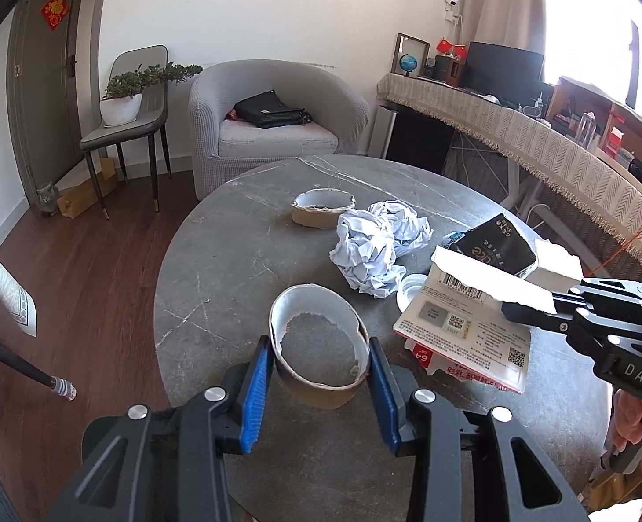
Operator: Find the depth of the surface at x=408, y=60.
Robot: The estimated depth of the surface at x=408, y=60 from the camera is 124.8 cm.
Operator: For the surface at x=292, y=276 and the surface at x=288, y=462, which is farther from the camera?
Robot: Of the surface at x=292, y=276 and the surface at x=288, y=462, the one farther from the camera is the surface at x=292, y=276.
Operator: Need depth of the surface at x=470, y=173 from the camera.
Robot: The camera is separated from the surface at x=470, y=173 by 143.4 cm.
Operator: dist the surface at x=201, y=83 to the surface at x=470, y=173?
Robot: distance from the surface at x=201, y=83 to the surface at x=470, y=173 is roughly 152.4 cm
